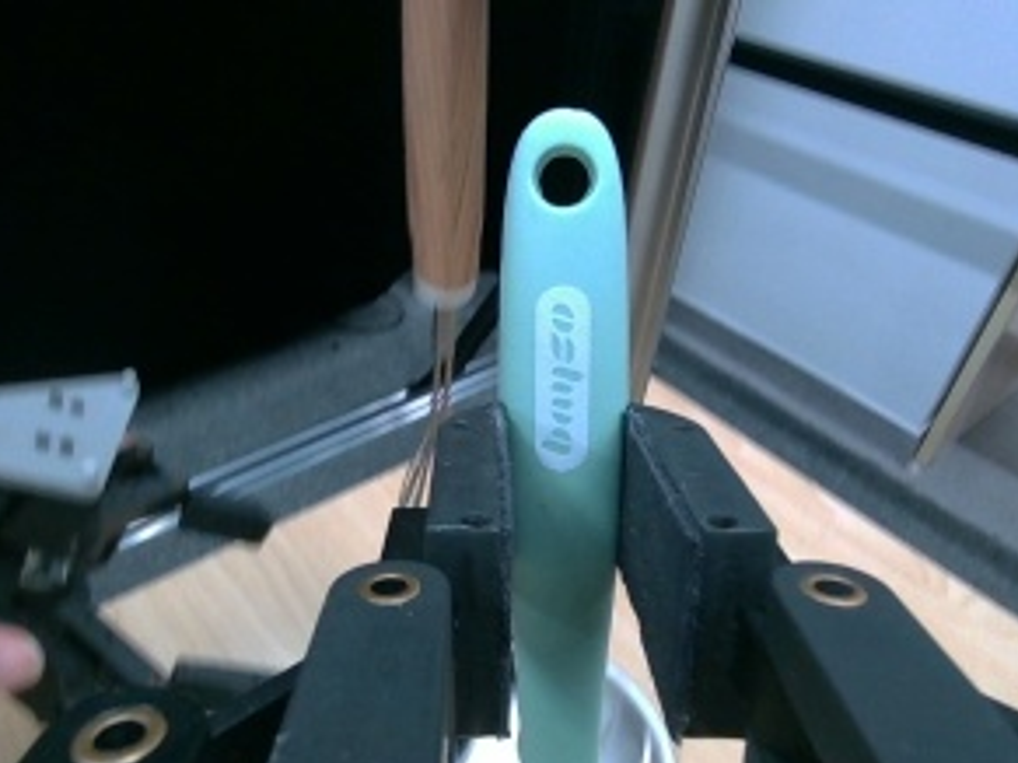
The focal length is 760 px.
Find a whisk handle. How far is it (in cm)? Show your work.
Position in the image: (442, 141)
Opposite edges: (407, 154), (484, 154)
Size in the image = 484 - 407 = 77 px
Real size ≈ 1.7 cm
Distance = focal length · real size / size in the image = 760 · 1.7 / 77 = 16.8 cm
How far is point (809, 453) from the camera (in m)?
1.480
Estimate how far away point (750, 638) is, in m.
0.074
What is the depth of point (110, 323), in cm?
129.6
